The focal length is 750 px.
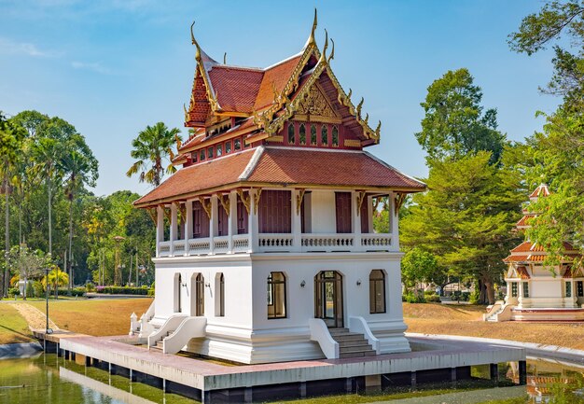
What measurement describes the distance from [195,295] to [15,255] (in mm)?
31291

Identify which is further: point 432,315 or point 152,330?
point 432,315

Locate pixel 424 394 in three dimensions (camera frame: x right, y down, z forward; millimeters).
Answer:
(4051, 5856, 22797)

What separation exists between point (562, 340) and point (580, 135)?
11.1 metres

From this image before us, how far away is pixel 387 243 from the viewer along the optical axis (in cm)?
2736

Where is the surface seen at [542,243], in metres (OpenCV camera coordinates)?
(10.43, 1.71, 31.16)

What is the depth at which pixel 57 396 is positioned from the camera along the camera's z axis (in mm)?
23891

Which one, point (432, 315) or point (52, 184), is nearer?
point (432, 315)

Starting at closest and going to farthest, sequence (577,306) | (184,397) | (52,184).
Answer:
(184,397) → (577,306) → (52,184)

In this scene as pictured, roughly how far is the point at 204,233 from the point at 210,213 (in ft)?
7.23

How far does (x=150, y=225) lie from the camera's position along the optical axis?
75688mm

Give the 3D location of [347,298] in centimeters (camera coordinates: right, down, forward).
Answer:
(193, 335, 2605)

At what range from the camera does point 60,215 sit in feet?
250

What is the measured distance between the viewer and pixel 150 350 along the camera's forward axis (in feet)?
92.8

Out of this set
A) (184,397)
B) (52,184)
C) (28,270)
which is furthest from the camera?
(52,184)

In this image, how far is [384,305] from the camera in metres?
27.0

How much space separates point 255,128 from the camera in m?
27.0

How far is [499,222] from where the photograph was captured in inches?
1918

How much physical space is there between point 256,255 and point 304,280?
6.71ft

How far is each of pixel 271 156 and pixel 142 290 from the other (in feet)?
132

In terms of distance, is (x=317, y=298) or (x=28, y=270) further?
(x=28, y=270)

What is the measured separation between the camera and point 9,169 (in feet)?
194

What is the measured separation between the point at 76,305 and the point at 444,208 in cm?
2540
